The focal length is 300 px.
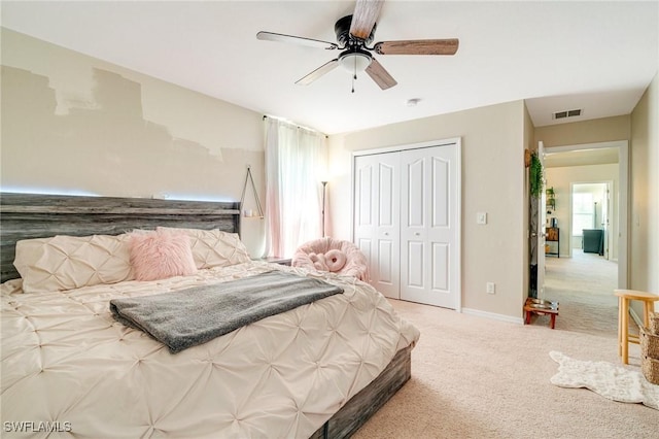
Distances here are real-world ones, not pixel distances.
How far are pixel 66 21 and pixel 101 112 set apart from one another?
0.68m

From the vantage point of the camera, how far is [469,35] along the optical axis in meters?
2.15

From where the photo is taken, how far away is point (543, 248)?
12.2 feet

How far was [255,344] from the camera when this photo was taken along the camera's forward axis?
125 cm

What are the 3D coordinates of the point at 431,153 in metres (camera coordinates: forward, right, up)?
(3.97, 1.37, 0.89)

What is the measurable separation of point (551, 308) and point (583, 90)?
92.2 inches

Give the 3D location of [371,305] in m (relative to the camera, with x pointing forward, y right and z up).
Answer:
(1.95, 0.27, -0.57)

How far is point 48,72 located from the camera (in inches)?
89.2

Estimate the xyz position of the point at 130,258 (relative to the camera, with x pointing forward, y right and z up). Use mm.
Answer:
(2217, -1490, -289)

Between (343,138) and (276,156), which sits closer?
(276,156)

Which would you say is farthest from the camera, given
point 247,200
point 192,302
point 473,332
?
point 247,200

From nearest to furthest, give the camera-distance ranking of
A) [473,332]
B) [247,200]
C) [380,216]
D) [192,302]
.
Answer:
[192,302] < [473,332] < [247,200] < [380,216]

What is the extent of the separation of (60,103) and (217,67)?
1.24 meters

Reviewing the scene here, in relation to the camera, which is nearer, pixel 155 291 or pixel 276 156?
pixel 155 291

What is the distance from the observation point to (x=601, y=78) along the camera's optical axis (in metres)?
2.83

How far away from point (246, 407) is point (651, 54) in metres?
3.73

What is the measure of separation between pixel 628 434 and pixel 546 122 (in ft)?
12.7

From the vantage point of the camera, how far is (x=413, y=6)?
184 cm

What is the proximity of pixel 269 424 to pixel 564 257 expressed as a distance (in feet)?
34.0

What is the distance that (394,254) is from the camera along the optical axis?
14.1ft

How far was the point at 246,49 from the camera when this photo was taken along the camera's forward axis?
2.37m

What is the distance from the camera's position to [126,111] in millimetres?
2670

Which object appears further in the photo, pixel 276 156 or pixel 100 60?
pixel 276 156
